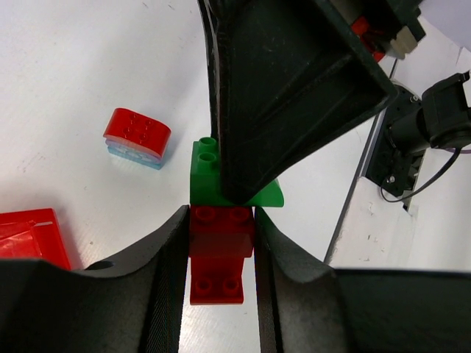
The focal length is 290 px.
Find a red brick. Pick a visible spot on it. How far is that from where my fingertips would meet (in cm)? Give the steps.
Where the fingertips would meet: at (222, 212), depth ≈ 14.9 cm
Red brick: at (218, 284), depth ≈ 16.1 cm
Forward = object depth - fingertip depth = 16.1 - 14.9 = 1.2 cm
Right of the fingertips ≈ -0.3 cm
Down from the fingertips ≈ 4.2 cm
Straight-line distance = √(forward² + right² + down²) = √(1.2² + (-0.3)² + 4.2²) = 4.4 cm
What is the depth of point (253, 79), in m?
0.099
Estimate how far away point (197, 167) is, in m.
0.135
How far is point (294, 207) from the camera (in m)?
0.407
